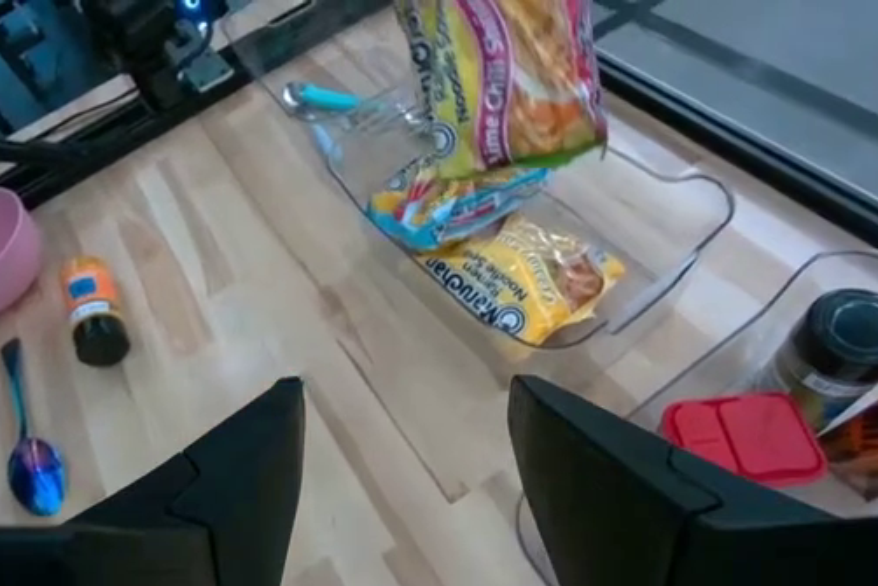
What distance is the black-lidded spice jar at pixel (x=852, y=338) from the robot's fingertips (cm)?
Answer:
The Euclidean distance from the gripper fingertips to the black-lidded spice jar at pixel (x=852, y=338) is 28.5 cm.
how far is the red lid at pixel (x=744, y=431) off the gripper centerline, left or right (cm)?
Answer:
In the left-right direction, the red lid at pixel (x=744, y=431) is displaced from the claw by 18.2 cm to the right.
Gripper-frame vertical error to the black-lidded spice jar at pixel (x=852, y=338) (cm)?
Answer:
In the gripper frame, the vertical correction needed to align with the black-lidded spice jar at pixel (x=852, y=338) is 5.5 cm down.
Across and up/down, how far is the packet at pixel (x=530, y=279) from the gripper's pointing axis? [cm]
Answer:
The in-plane displacement from the gripper axis to the packet at pixel (x=530, y=279) amounts to 10.6 cm to the right and 6.6 cm down.
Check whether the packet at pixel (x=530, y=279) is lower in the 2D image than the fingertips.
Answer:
No.
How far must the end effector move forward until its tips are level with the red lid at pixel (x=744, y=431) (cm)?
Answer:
The approach-axis offset between the TCP and the red lid at pixel (x=744, y=431) is 15.3 cm.
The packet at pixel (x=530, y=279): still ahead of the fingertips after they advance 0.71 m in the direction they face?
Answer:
no
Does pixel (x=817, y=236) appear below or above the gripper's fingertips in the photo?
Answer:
In the photo, pixel (x=817, y=236) is above the gripper's fingertips.
